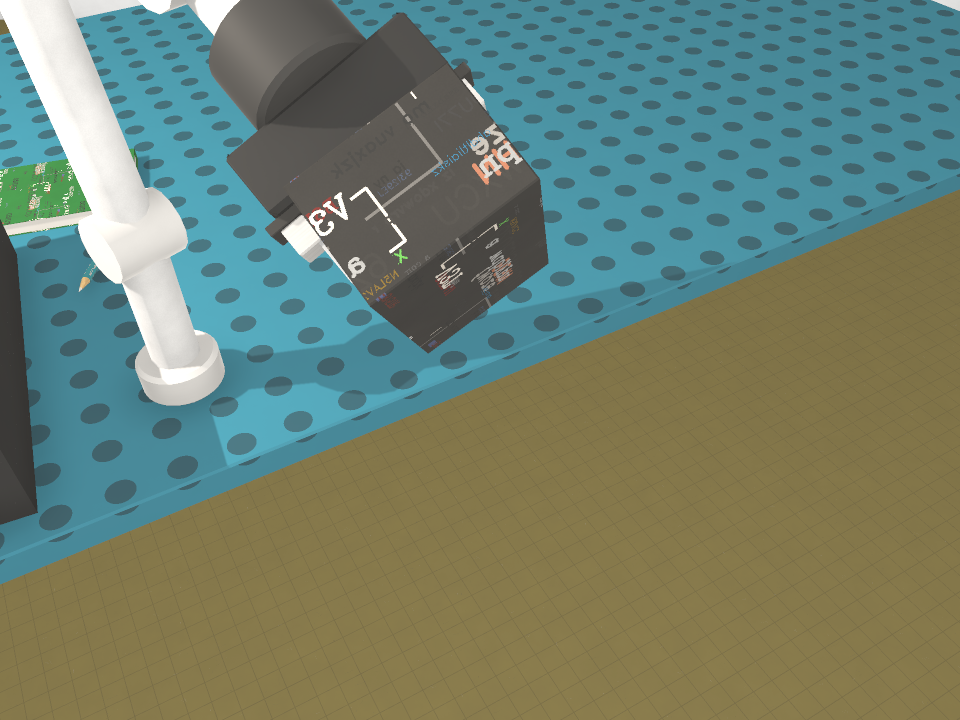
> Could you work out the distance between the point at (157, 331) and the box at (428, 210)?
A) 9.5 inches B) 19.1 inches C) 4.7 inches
B)
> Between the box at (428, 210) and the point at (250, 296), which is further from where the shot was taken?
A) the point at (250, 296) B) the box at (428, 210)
A)
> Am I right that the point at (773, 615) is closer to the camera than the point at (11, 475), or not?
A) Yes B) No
B)
